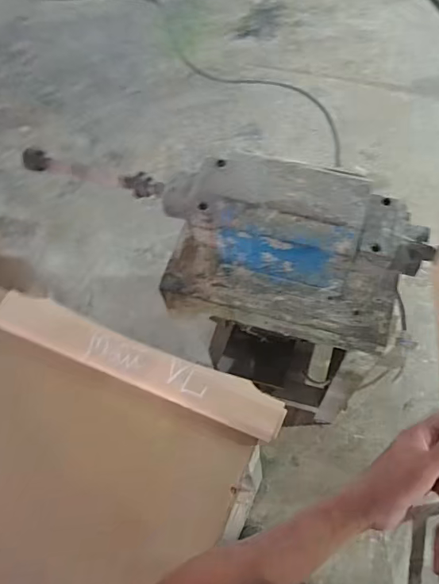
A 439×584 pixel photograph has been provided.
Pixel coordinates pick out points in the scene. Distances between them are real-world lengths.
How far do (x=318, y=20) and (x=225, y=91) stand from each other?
719 millimetres

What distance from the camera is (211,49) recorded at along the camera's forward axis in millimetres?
2261

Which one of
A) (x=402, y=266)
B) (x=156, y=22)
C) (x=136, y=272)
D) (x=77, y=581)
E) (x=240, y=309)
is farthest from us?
(x=156, y=22)

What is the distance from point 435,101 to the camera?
195.5cm

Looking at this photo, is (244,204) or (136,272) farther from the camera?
(136,272)

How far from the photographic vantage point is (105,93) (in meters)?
2.176

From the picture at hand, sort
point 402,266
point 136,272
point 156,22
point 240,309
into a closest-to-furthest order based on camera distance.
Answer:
1. point 402,266
2. point 240,309
3. point 136,272
4. point 156,22

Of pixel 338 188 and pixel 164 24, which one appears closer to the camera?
pixel 338 188

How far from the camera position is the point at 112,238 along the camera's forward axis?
6.034ft

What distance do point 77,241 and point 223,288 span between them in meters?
1.178

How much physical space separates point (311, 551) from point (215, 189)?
55.8 centimetres

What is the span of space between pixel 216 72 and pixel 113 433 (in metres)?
1.917

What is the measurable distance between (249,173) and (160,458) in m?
0.496

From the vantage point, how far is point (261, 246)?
75.8 cm

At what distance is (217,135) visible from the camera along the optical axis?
2.062 metres

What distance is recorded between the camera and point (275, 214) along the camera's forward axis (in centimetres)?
72.2

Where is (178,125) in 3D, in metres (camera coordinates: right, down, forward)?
(-0.162, -0.726, 2.081)

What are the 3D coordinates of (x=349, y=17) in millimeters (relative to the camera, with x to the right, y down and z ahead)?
(695, -1431, 2378)

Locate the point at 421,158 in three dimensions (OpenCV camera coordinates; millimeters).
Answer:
(894, -583, 1915)

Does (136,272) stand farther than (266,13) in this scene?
No

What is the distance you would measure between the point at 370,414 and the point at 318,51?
177.7cm

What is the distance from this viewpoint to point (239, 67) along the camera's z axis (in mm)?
2199

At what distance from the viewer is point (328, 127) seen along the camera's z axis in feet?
6.702
